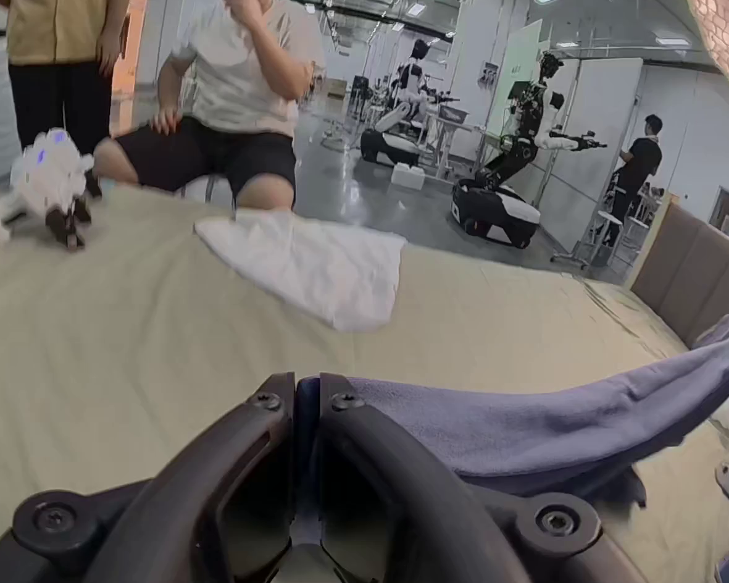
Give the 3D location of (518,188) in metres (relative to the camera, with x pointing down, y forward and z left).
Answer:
(-1.114, 3.754, -1.827)

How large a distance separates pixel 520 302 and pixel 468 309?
18.2cm

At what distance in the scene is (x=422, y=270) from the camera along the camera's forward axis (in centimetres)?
80.9

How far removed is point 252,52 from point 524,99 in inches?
86.05

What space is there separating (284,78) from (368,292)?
68.6 centimetres

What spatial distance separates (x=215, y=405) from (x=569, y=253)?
310.3cm

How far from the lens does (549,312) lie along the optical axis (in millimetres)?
800

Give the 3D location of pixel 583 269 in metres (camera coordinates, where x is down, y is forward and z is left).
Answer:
(-0.105, 2.681, -1.885)

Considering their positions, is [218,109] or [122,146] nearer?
[122,146]

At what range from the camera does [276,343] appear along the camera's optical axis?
0.49 m

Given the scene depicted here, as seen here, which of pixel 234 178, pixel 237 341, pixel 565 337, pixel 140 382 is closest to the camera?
pixel 140 382

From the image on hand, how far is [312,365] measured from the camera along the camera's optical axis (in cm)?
47.2

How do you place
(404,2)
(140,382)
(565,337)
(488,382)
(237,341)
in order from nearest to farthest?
(140,382) < (237,341) < (488,382) < (565,337) < (404,2)

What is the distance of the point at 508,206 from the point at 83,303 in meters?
2.63

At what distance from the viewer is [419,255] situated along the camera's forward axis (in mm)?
875

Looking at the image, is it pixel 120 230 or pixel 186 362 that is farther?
pixel 120 230

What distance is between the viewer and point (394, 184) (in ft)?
10.78

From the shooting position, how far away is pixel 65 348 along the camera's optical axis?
33.5cm

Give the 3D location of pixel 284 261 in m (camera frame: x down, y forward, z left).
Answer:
(-0.056, 0.659, 0.152)

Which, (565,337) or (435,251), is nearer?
(565,337)

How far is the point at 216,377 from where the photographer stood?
0.40 metres

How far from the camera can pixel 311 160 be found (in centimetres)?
333.5
